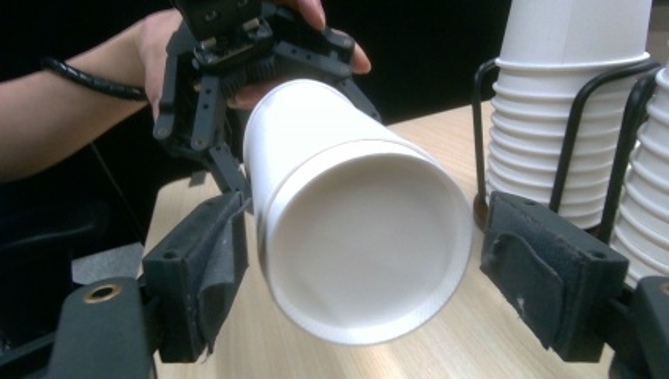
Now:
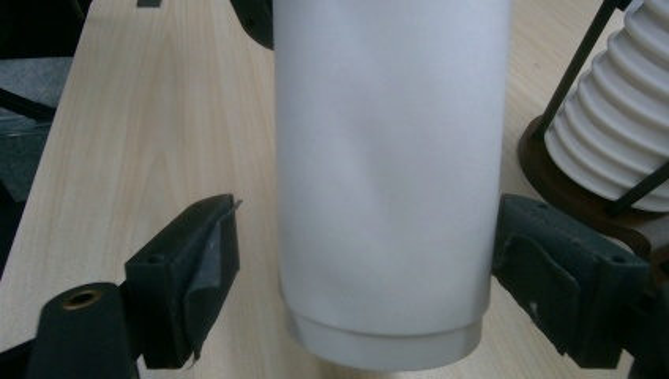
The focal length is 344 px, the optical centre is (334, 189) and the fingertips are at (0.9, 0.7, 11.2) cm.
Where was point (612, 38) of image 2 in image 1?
[493, 115]
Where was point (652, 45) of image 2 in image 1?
[516, 112]
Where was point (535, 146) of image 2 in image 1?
[482, 208]
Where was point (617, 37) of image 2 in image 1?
[495, 114]
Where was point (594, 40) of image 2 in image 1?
[483, 120]
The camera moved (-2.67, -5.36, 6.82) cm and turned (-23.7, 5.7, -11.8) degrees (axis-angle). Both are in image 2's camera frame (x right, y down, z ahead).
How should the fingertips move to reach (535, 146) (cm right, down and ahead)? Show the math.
Match in image 1: (482, 208)
Lens distortion: small
Without the rotation = (482, 208) rotated by (23.7, -5.7, 11.8) degrees = (456, 91)
Parallax in x = 456 - 535 = -79 px
Pixels from centre = 456 - 334 = 122 px
Depth = (focal length · move right - pixels from centre · move ahead) / parallax = (344 · (-2.67) - 122 · 6.82) / (-79) = (-918.48 - 832.04) / (-79) = -1750.52 / (-79) = 22.2 cm
Right of the camera = (x - centre x) · depth / focal length = (535 - 334) · 22.2 / 344 = 13.0 cm
Down from the camera = (y - centre y) · depth / focal length = (146 - 189) · 22.2 / 344 = -2.8 cm
Offset = (right, down, depth) - fingertips = (13.0, -2.8, 22.2) - (0.9, 0.7, 11.2) = (12.1, -3.5, 11.0) cm
Between the fingers? no
